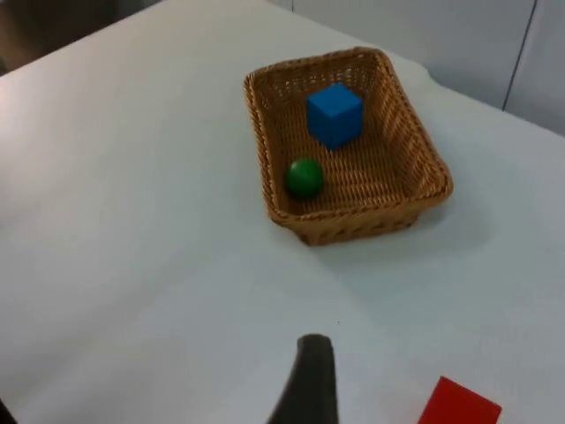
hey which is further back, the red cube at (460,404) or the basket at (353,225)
The basket.
